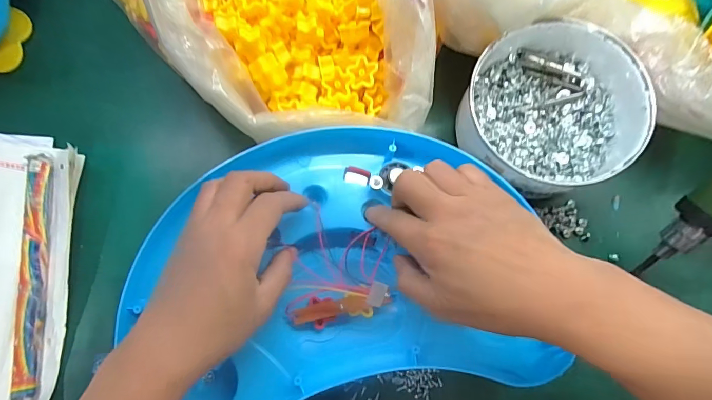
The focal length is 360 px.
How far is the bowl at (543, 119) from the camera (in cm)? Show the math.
Edge pixels: (457, 112), (656, 110)
Actual size: about 17.2 cm
Size in pixels = sqrt((656 - 457)^2 + (112 - 110)^2) = 199 px
Distance = focal length * actual size / size in pixels = 360 * 17.2 / 199 = 31.1 cm
